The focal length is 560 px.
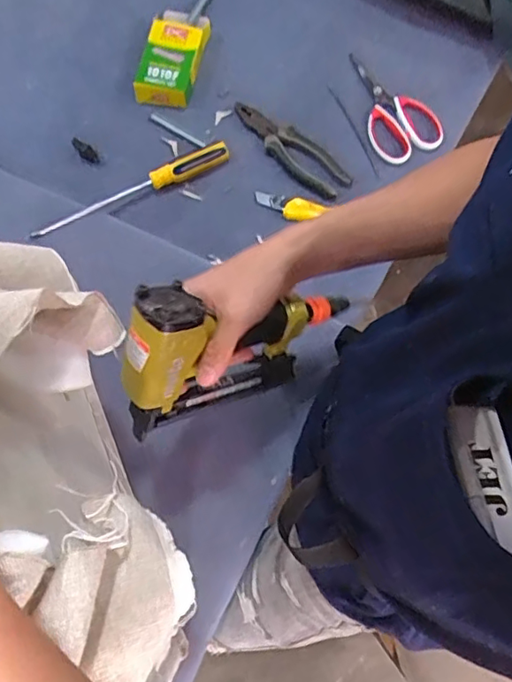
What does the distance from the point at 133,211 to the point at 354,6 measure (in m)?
0.509

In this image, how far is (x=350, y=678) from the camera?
4.140ft

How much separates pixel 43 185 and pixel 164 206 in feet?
0.579

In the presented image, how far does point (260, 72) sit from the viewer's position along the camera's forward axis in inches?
33.77

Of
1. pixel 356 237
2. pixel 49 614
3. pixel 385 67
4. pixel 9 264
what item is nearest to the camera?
pixel 49 614

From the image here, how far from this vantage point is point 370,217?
0.462 m

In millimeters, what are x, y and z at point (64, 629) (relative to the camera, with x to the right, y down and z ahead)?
(-95, 143, 273)

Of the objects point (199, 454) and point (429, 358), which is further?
point (199, 454)

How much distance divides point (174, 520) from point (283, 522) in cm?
17.8

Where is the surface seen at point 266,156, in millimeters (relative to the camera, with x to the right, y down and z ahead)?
(15, -265, 802)

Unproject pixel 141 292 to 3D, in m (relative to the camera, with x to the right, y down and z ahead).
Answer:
(-0.081, -0.035, 0.397)

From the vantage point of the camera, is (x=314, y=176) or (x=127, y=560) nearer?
(x=127, y=560)

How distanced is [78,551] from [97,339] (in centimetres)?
18.6

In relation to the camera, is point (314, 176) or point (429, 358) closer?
point (429, 358)

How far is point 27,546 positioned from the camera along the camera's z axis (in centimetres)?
27.4

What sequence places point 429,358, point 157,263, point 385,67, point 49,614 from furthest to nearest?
point 385,67
point 157,263
point 429,358
point 49,614

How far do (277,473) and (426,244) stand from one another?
0.322 meters

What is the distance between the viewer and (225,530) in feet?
2.131

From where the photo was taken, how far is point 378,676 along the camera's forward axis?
1271 millimetres

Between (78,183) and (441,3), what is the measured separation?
0.633 meters

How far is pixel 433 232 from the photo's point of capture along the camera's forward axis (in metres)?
0.481

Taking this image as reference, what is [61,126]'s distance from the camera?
0.884 metres

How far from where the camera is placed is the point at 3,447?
1.213ft
